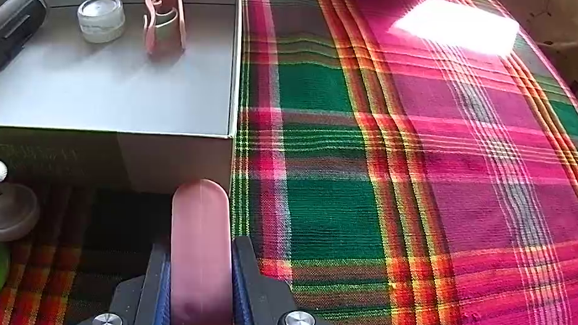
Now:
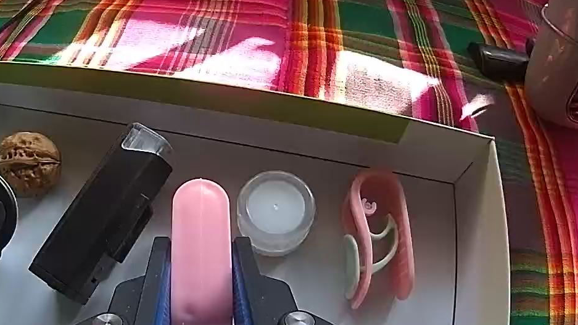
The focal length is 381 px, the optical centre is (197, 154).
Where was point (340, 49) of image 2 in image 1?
out of view
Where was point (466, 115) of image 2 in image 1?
out of view
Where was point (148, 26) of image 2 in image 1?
out of view
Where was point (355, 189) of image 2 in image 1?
out of view
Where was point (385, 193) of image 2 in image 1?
out of view
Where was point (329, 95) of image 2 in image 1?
out of view
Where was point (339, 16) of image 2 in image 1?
out of view
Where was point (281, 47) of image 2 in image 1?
out of view
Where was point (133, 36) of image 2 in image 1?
out of view
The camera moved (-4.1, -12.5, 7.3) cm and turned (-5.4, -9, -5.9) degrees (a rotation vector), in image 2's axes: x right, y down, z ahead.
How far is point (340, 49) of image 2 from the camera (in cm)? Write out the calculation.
Match in image 1: out of view, so can't triangulate
Depth ≈ 19.1 cm
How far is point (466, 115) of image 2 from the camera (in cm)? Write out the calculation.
Match in image 1: out of view, so can't triangulate
Depth ≈ 16.1 cm
